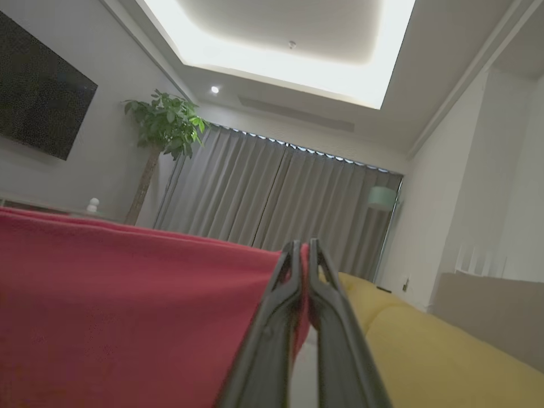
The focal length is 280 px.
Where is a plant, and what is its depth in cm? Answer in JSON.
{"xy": [172, 125], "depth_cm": 288.6}
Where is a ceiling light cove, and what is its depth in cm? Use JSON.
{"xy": [340, 80], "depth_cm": 272.8}
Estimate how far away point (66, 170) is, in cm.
234.3
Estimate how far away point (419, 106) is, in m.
2.505
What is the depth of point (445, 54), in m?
1.894
